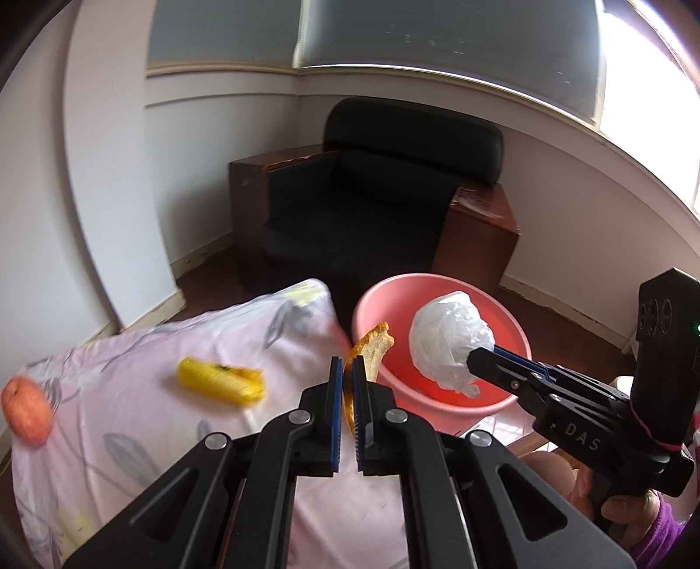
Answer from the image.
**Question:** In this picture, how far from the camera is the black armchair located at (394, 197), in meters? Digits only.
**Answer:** 1.028

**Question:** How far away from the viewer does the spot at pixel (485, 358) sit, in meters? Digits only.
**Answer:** 0.151

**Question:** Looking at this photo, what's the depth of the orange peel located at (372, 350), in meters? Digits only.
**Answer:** 0.136

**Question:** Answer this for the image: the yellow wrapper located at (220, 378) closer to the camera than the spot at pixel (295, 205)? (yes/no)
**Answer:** yes

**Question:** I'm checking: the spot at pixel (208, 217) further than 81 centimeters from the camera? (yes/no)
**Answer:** yes

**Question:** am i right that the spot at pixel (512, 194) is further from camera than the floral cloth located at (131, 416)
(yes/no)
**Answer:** yes

